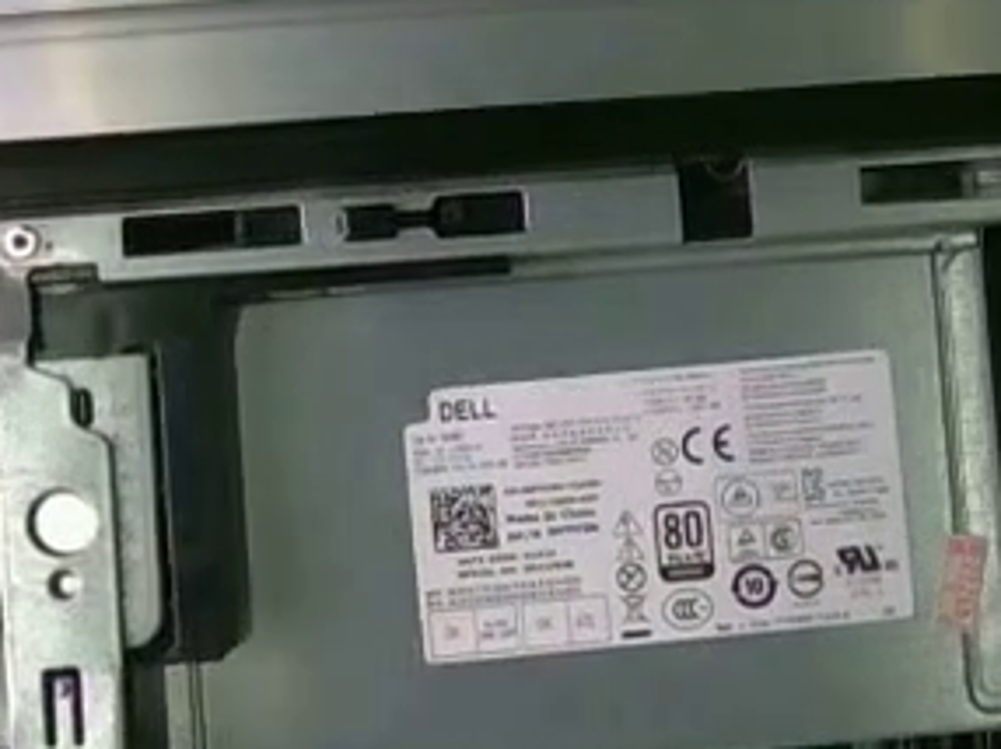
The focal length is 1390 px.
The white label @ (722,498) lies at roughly 22 cm from the camera.
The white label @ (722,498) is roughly 4 cm across.
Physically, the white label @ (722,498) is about 8 cm in length.
